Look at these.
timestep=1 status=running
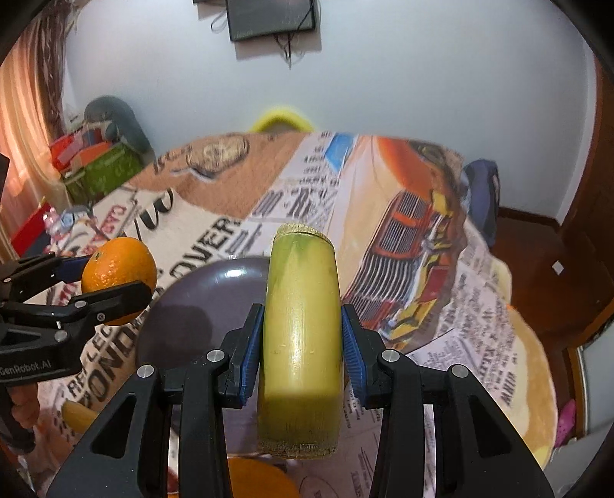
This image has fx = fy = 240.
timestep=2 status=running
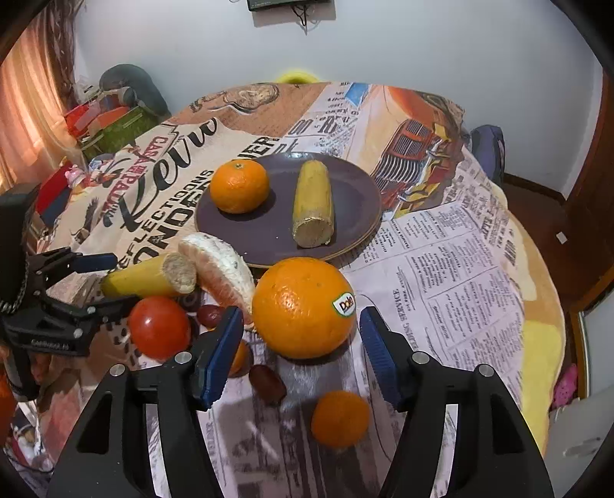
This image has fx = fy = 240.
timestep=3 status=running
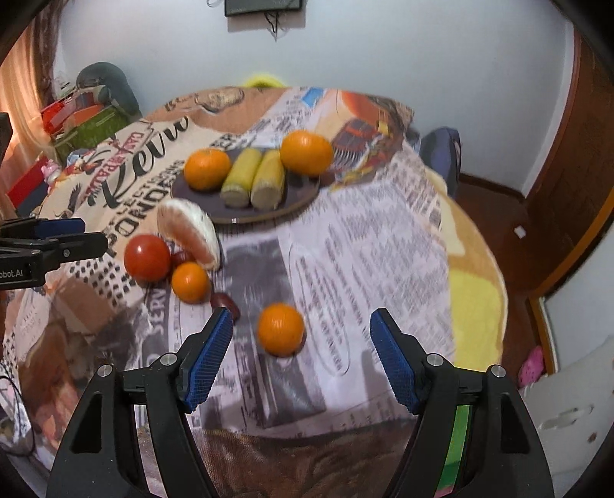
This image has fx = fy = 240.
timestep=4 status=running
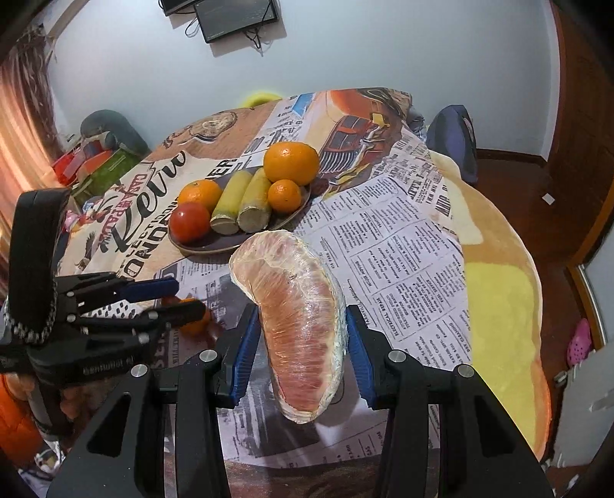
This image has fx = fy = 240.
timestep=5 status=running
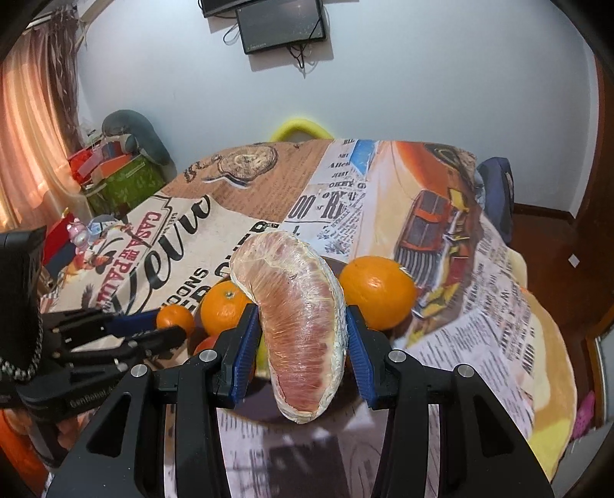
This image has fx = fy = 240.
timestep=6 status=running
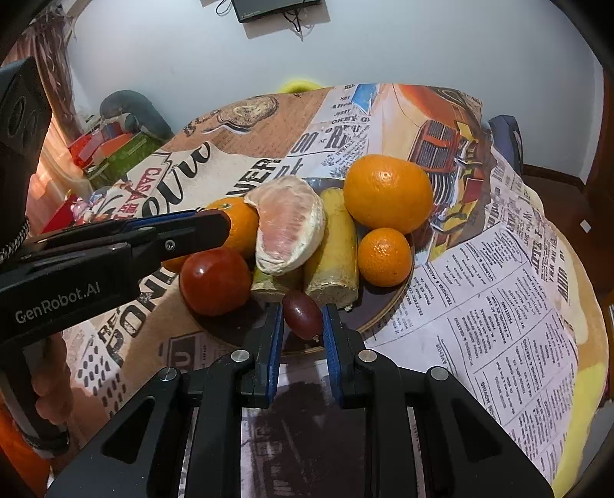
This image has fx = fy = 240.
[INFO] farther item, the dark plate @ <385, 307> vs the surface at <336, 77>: the surface at <336, 77>
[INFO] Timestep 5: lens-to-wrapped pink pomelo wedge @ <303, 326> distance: 103 millimetres
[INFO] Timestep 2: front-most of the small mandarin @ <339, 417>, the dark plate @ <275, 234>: the small mandarin
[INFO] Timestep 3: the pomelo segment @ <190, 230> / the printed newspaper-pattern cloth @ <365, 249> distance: 171 millimetres
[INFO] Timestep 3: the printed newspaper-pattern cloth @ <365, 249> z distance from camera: 232 millimetres
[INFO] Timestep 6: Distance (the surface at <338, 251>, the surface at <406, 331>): 68 millimetres
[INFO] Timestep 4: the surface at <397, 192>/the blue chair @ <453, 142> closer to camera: the surface at <397, 192>
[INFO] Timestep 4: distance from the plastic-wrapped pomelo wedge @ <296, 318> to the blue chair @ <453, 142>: 1308 millimetres
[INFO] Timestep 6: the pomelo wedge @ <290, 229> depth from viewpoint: 132 millimetres
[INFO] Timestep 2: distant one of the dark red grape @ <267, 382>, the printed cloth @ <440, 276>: the printed cloth
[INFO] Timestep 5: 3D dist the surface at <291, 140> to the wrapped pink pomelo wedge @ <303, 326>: 1214 millimetres
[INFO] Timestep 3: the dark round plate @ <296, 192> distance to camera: 274 millimetres
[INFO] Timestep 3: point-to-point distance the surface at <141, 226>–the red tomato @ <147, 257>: 103 millimetres
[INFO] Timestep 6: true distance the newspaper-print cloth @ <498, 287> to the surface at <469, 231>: 58 millimetres
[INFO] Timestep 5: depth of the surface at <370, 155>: 406 millimetres
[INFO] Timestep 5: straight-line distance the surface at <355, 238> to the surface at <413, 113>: 1037 millimetres
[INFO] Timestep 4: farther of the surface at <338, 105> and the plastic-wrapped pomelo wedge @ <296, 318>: the surface at <338, 105>
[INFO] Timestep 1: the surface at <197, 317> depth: 206 millimetres
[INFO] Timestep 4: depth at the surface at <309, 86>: 1046 millimetres
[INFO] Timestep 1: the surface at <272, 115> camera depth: 1026 millimetres
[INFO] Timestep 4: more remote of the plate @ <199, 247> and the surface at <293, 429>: the plate @ <199, 247>
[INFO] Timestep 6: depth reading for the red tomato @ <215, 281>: 135 millimetres
